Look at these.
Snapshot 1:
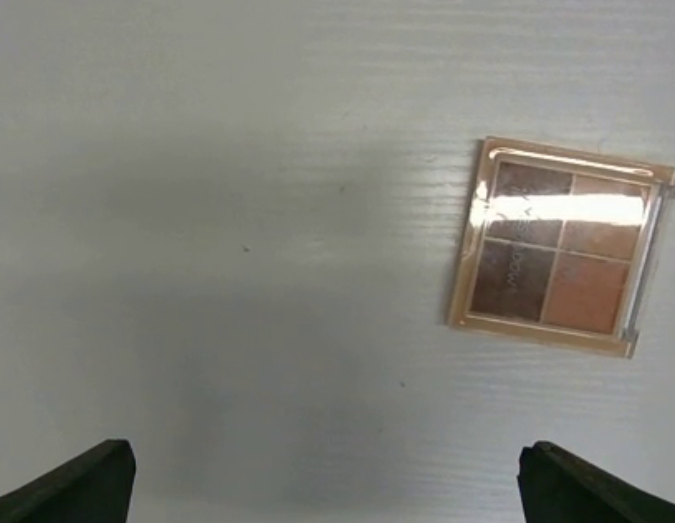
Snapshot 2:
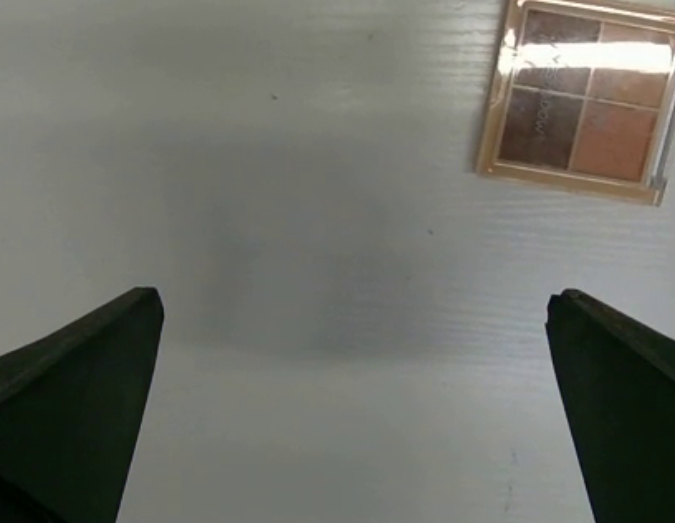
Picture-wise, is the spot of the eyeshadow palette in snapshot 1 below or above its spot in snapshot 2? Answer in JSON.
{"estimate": "below"}
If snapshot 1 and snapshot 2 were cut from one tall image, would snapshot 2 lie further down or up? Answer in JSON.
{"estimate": "down"}
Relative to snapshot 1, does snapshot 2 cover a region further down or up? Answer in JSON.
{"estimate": "down"}
